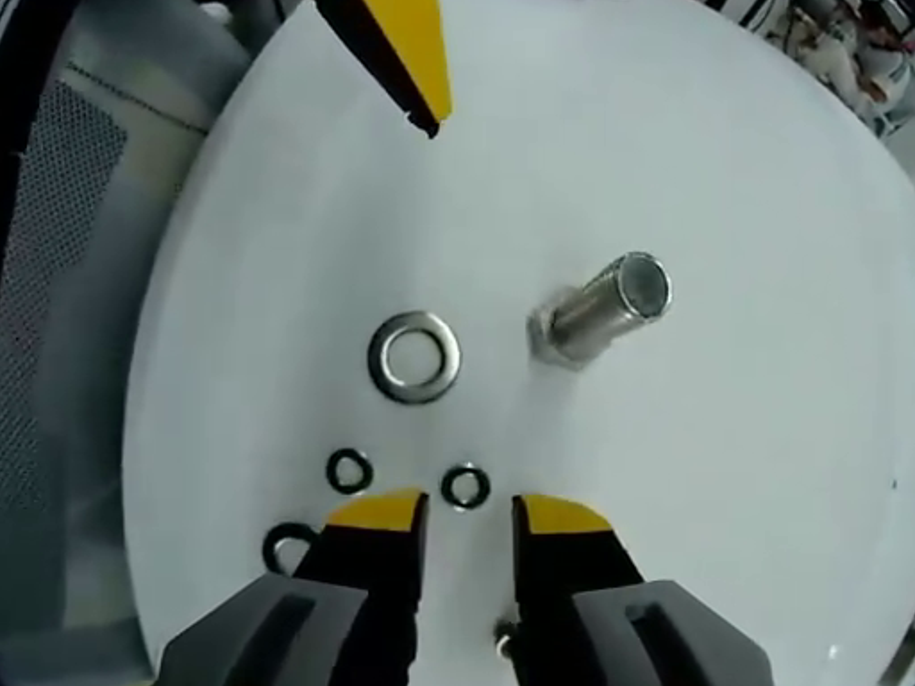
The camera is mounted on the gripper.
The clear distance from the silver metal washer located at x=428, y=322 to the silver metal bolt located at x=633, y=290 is 28 millimetres.
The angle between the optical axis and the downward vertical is 9 deg.
